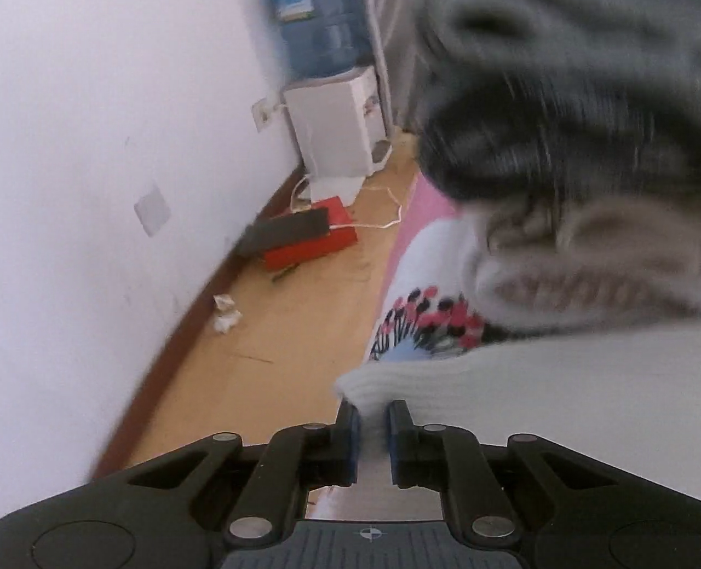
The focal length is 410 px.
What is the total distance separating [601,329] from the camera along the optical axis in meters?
0.184

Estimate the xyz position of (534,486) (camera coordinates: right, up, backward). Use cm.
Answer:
(3.8, -4.2, -7.2)

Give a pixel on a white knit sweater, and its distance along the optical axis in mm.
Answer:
[562, 390], 167 mm

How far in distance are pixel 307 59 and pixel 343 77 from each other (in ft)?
0.440

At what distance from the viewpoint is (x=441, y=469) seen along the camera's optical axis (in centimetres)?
9.2

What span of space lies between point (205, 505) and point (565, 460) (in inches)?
3.14

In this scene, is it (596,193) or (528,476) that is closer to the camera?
(528,476)

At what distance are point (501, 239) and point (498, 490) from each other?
0.113 metres

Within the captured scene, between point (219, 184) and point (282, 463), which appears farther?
point (219, 184)

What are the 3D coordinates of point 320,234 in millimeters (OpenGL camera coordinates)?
(-91, 150, -1221)

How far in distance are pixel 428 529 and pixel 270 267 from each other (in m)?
1.222

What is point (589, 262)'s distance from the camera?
15.2cm

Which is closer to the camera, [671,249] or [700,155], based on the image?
[700,155]

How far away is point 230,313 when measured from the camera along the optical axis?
1098 millimetres

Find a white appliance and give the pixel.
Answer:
(338, 123)

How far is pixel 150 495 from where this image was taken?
67mm

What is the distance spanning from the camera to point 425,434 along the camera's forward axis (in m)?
0.103

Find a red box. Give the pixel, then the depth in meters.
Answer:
(310, 242), 1.224 meters

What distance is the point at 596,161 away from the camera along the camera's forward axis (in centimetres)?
10.9

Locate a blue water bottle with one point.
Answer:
[315,19]

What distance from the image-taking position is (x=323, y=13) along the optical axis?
1077 mm
